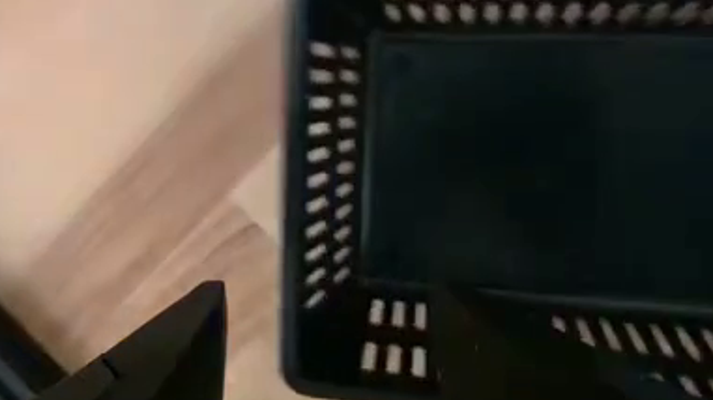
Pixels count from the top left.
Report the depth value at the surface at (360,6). ~17.0cm.
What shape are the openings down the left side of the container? They are small, roughly rectangular slots.
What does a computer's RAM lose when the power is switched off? The data stored in it
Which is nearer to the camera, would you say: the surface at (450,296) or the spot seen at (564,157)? The surface at (450,296).
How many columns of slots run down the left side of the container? There are two columns of slots.
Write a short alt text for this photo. Empty dark plastic basket on a wooden surface
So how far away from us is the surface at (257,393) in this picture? ~23.0cm.
